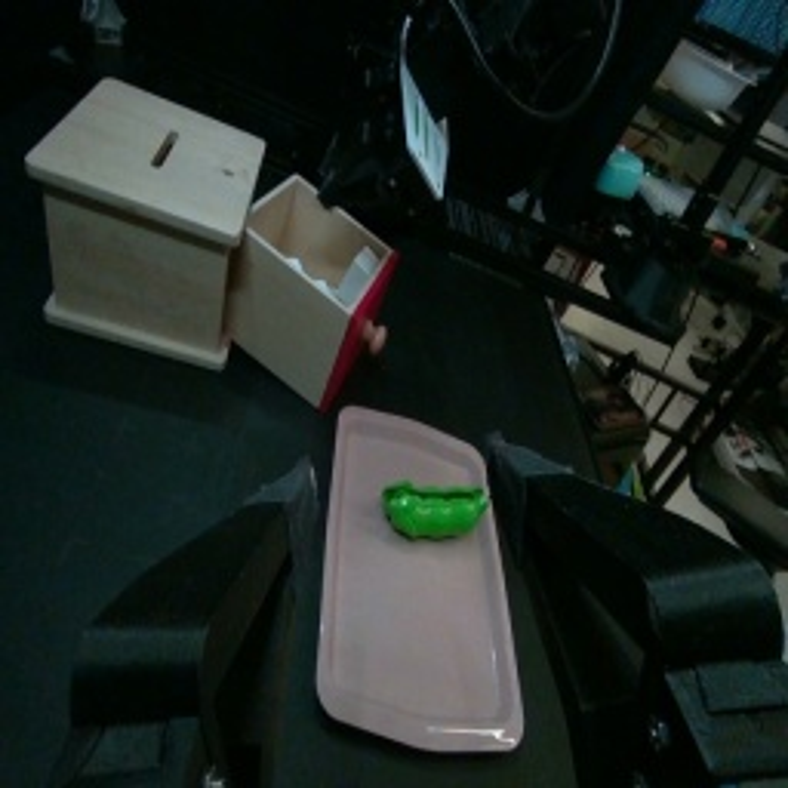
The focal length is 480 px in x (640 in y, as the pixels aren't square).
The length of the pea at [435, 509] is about 0.08 m.
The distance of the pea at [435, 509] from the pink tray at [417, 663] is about 0.09 m.
